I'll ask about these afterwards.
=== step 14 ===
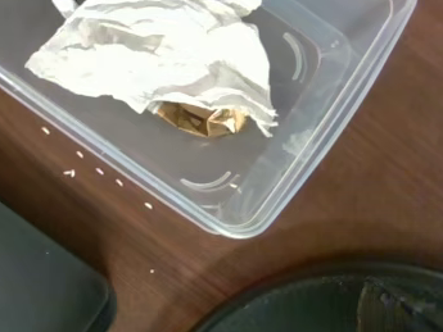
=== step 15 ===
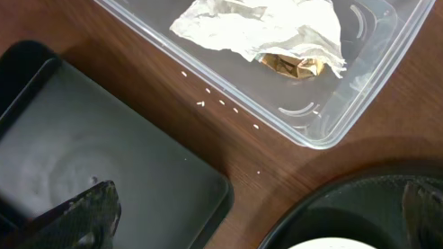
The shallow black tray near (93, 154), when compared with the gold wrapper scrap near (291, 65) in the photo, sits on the left.
